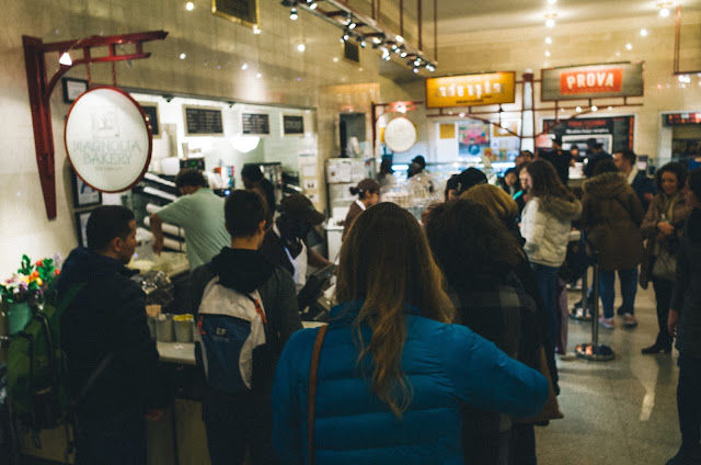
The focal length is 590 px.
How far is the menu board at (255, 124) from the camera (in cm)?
789.1
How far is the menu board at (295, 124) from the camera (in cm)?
813.3
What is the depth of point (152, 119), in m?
6.22
